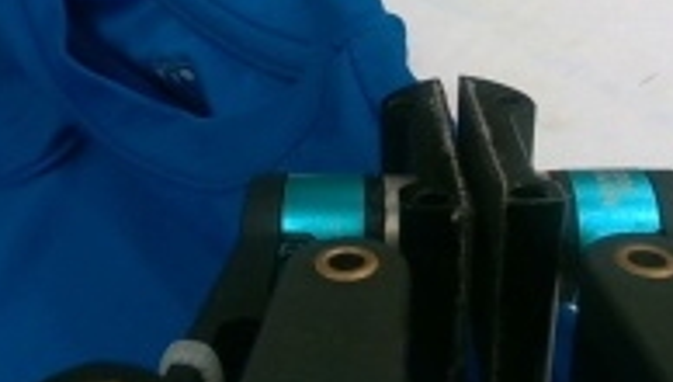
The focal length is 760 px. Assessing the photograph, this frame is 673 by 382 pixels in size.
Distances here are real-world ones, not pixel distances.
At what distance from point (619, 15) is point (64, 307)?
8.13 inches

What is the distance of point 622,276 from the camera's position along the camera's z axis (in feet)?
0.23

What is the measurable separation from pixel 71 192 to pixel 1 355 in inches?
2.04

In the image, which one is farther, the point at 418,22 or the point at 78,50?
the point at 418,22

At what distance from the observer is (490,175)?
0.09 meters

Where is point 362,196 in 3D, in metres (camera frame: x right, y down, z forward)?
(0.003, 0.001, 0.089)

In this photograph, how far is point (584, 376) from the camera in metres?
0.07

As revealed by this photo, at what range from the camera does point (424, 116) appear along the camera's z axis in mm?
103

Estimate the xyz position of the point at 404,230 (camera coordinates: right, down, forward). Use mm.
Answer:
(8, 4, 84)

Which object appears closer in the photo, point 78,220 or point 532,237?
point 532,237

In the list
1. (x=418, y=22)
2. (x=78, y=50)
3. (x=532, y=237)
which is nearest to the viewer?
(x=532, y=237)

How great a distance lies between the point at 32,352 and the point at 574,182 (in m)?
0.16

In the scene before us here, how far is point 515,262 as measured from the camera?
3.33 inches

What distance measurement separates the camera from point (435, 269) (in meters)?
0.08

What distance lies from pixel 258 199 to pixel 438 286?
0.02 metres

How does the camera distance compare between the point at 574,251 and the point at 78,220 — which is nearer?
the point at 574,251

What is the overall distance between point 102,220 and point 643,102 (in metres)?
0.17

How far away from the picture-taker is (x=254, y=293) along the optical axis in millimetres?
79

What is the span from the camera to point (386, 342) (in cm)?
6.2

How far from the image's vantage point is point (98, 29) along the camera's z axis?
0.21 m

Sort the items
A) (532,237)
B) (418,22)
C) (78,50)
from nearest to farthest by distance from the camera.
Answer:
(532,237) < (78,50) < (418,22)

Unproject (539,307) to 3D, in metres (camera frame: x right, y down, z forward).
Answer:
(0.023, 0.013, 0.086)

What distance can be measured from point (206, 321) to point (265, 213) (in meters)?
0.02
